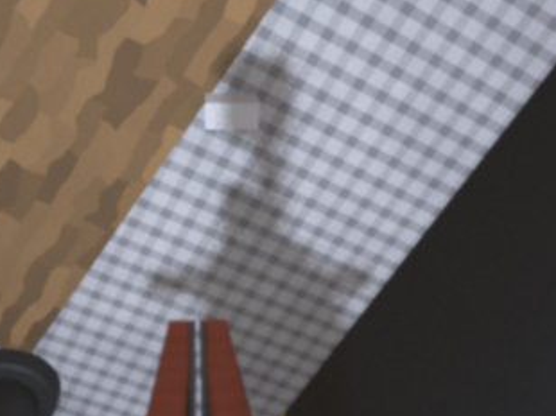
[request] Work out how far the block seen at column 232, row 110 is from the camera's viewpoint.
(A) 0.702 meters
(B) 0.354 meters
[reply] B
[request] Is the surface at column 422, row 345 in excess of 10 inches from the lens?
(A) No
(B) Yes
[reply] B
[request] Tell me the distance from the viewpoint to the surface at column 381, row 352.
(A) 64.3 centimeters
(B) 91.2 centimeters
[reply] A
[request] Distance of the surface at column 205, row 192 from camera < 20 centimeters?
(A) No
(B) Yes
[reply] A
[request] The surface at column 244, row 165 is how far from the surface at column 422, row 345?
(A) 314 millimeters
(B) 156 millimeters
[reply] A
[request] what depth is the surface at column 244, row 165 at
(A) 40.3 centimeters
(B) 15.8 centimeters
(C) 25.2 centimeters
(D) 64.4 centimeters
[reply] A
